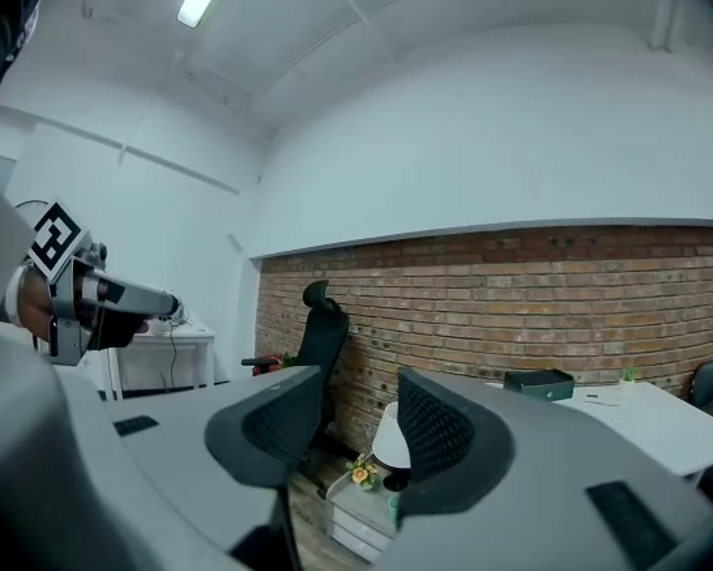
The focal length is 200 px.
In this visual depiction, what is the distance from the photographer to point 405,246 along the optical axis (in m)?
1.076

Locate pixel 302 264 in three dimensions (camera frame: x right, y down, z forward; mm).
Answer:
(-444, -168, 1596)

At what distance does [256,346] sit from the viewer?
1906mm

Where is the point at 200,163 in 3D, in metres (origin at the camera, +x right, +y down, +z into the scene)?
(-1.627, -1.225, 1.546)

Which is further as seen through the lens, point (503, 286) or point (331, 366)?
point (331, 366)

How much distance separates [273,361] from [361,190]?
1.253 m

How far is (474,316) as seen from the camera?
83.1 centimetres

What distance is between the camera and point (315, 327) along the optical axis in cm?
128.3

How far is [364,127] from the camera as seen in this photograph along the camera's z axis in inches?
46.57

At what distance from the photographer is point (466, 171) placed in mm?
769

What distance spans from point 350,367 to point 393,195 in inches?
41.00

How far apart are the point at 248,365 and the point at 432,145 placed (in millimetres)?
1695

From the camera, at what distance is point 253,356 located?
6.400 feet

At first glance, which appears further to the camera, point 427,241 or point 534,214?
point 427,241

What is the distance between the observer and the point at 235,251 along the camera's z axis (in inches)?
74.88

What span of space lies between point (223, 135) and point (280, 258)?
1652 mm

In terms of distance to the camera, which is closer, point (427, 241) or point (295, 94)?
point (427, 241)
